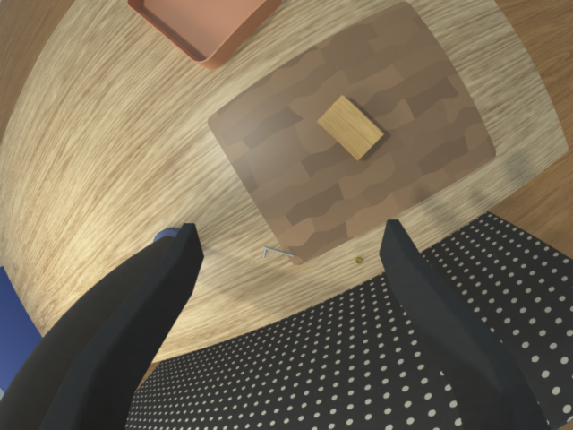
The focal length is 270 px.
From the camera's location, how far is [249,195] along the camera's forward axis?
1.386 ft

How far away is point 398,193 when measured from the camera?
374 mm

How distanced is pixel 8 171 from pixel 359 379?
128.1 centimetres

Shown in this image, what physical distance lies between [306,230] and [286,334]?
2.401 feet

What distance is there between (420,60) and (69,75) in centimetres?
73.3

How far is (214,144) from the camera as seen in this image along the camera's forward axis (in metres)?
0.413

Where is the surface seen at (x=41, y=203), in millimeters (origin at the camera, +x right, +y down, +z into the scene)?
(-707, -32, 559)

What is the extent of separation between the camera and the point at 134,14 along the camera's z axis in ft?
1.244

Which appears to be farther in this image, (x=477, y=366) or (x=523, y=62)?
(x=523, y=62)

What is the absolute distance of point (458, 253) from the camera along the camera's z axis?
30.32 inches

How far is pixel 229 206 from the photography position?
434 mm

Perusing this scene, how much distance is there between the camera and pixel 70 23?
409 mm

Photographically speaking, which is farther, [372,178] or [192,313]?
[192,313]

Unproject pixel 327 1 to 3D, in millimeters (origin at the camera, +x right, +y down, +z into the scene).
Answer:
(62, -324, 321)

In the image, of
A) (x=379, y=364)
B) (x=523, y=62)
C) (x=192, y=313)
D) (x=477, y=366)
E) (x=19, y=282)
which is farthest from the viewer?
(x=19, y=282)

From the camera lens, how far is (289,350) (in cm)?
87.3

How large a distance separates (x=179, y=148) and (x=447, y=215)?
1.463 feet
